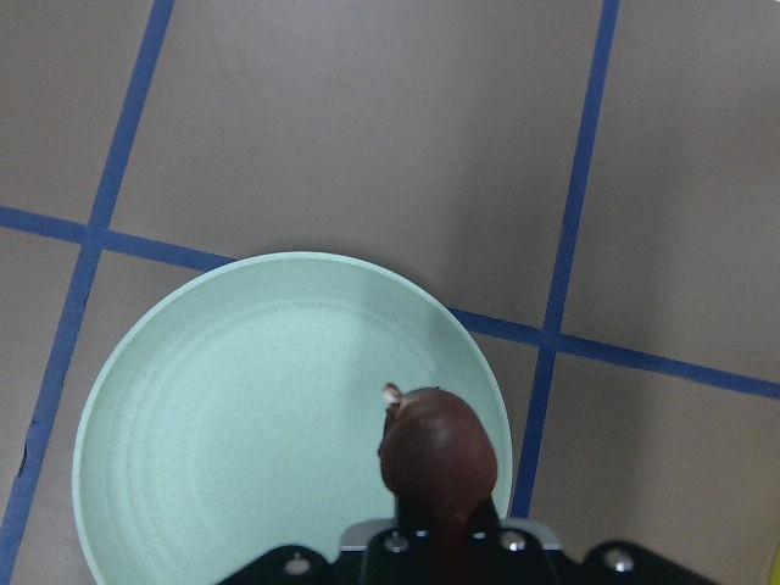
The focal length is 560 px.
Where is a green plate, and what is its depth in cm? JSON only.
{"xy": [234, 414], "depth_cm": 27.6}
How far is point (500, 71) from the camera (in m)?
0.316
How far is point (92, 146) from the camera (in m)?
0.282
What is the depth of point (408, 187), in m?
0.303
